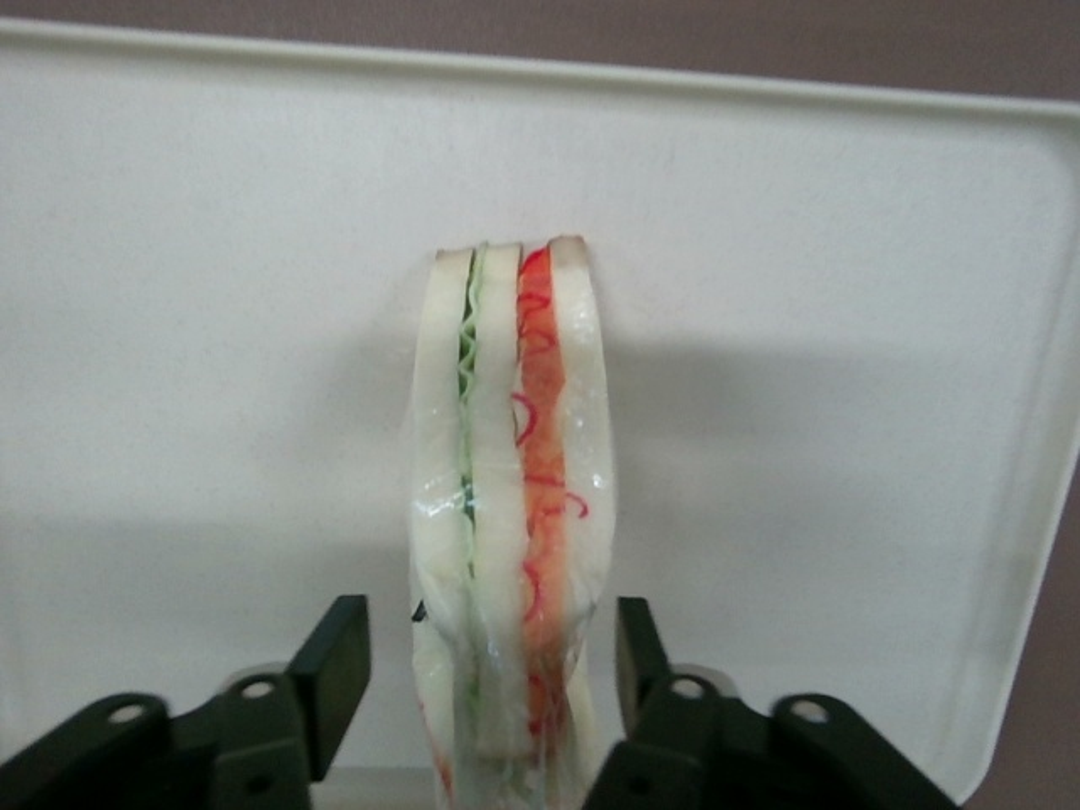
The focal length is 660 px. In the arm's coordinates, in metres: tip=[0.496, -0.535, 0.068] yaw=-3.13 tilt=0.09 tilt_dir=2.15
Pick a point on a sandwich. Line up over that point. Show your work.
Sandwich: at (513, 507)
Going straight down, the gripper lands at: (496, 623)
Error right in the picture ≈ 0.005 m
Error up in the picture ≈ 0.035 m
Picture right, in the arm's axes = (cos(yaw), sin(yaw)) = (cos(-3.13), sin(-3.13)) = (-1.000, -0.012)
Picture up, in the arm's axes = (-sin(yaw), cos(yaw)) = (0.012, -1.000)
Move = error right × picture right + error up × picture up = 0.005 × (-1.000, -0.012) + 0.035 × (0.012, -1.000) = (-0.005, -0.035) m
Goal = tip + move = (0.496, -0.535) + (-0.005, -0.035) = (0.491, -0.570) m
Length of the move = √((-0.005)² + (-0.035)²) = 0.035 m
Lined up before the move (within 0.02 m)? 0.035 ≥ 0.02, so no
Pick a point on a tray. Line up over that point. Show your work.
Tray: at (203, 253)
Going straight down, the gripper lands at: (496, 623)
Error right in the picture ≈ -0.088 m
Error up in the picture ≈ 0.091 m
Picture right, in the arm's axes = (cos(yaw), sin(yaw)) = (cos(-3.13), sin(-3.13)) = (-1.000, -0.012)
Picture up, in the arm's axes = (-sin(yaw), cos(yaw)) = (0.012, -1.000)
Move = error right × picture right + error up × picture up = -0.088 × (-1.000, -0.012) + 0.091 × (0.012, -1.000) = (0.089, -0.090) m
Goal = tip + move = (0.496, -0.535) + (0.089, -0.090) = (0.585, -0.625) m
Length of the move = √(0.089² + (-0.090)²) = 0.127 m
Lined up before the move (within 0.02 m)? 0.127 ≥ 0.02, so no
